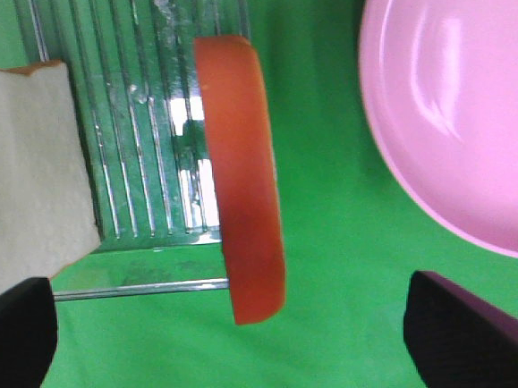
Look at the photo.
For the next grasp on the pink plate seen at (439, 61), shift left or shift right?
right
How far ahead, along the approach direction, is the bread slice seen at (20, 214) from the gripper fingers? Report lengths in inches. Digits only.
3.2
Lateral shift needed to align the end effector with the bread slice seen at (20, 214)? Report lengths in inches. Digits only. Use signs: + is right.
-3.7
